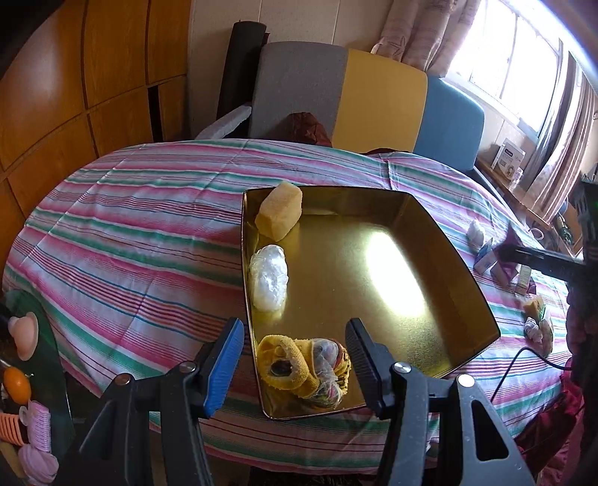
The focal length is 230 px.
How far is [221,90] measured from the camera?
870mm

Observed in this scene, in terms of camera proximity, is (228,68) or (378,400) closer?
(378,400)

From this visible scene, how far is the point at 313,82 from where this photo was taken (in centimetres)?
75.7

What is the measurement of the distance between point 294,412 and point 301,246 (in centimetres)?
20.3

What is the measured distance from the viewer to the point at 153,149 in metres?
0.487

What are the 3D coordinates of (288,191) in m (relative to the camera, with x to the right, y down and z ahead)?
(-0.007, -0.087, 0.279)

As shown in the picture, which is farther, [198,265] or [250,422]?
[198,265]

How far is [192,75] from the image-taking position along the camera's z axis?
92.1cm

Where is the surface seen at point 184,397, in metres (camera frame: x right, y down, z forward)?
(-0.035, 0.044, 0.058)

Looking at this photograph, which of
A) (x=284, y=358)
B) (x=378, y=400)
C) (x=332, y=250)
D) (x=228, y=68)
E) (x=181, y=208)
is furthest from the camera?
(x=228, y=68)

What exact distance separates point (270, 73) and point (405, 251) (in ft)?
3.101

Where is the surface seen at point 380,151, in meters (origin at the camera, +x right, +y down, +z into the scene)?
(0.259, -0.325, 0.599)

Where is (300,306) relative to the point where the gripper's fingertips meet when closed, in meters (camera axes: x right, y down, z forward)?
(0.007, 0.015, 0.117)

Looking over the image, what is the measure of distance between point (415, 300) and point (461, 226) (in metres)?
0.297

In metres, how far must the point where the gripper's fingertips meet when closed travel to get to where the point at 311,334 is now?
0.107

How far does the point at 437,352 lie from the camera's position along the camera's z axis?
0.221 m

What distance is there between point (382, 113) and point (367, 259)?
0.846 m

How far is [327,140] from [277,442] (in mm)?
957

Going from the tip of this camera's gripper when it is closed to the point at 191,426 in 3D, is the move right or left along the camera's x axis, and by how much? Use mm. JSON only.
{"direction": "left", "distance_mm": 29}

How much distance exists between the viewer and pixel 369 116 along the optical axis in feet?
2.664

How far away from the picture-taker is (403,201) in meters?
0.351

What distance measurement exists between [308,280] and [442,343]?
189 mm

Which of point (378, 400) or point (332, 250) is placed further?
point (332, 250)

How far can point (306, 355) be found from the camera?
0.158 meters

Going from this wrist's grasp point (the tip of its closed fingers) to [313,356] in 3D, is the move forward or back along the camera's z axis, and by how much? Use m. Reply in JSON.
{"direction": "forward", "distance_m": 0.027}

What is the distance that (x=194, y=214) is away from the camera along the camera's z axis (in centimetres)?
33.1

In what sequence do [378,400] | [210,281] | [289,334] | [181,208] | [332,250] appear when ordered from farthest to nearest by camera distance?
[181,208] → [332,250] → [210,281] → [289,334] → [378,400]
